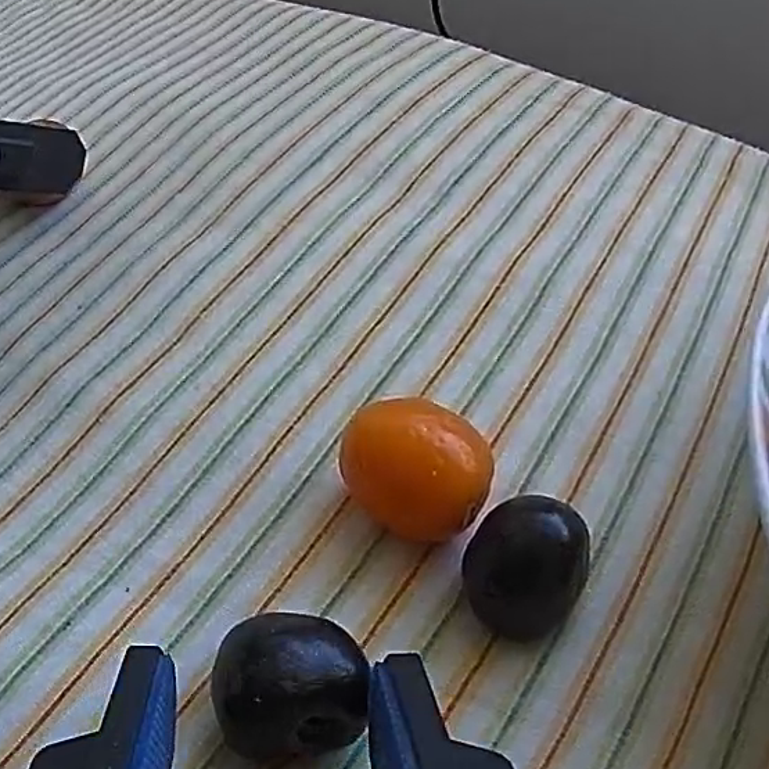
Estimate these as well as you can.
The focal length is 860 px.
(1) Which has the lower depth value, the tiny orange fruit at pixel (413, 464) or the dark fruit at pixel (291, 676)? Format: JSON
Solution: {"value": "dark fruit"}
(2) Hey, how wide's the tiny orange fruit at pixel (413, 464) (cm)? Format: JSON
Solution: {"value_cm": 2.8}
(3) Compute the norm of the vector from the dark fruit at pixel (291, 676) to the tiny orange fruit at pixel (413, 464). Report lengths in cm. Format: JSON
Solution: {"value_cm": 4.5}
